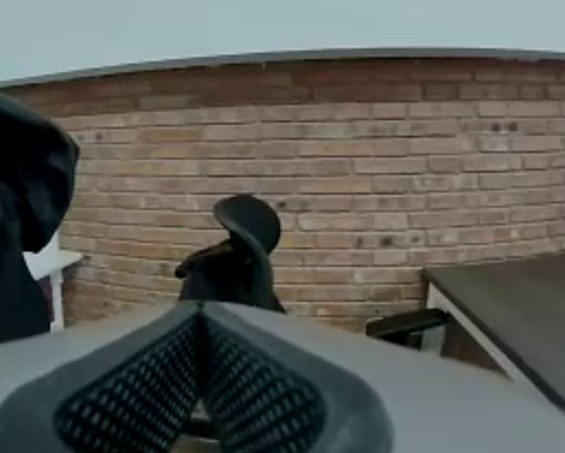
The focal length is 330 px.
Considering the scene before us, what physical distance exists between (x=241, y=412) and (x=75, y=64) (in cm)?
115.4

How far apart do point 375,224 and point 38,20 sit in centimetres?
137.1

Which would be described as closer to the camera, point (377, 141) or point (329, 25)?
point (329, 25)

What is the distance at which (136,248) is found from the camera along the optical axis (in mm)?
1119

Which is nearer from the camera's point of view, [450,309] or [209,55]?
[209,55]

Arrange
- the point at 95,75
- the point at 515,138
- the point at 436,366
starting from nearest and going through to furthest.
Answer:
the point at 436,366
the point at 95,75
the point at 515,138

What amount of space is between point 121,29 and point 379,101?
0.862m

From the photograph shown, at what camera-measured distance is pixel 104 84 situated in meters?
0.992

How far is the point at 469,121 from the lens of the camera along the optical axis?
39.38 inches

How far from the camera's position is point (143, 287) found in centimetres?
114.9

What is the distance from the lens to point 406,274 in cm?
110.7

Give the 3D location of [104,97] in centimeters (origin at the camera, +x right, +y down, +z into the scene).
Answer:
(-63.5, -44.1, 100.2)

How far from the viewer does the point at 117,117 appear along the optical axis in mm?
1018

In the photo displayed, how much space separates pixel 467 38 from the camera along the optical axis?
0.821m

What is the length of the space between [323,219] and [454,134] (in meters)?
0.499

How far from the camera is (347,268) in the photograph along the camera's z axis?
1106 mm

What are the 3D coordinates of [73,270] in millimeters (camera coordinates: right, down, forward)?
(-787, 210, 1152)

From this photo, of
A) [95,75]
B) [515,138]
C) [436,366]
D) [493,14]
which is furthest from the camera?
[515,138]

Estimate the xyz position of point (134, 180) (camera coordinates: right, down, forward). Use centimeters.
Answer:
(-50.8, -14.2, 106.8)

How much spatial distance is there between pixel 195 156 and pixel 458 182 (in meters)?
0.854

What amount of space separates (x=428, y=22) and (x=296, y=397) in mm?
1035

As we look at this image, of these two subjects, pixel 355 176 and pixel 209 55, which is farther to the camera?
pixel 355 176

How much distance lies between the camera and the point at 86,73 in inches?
34.69
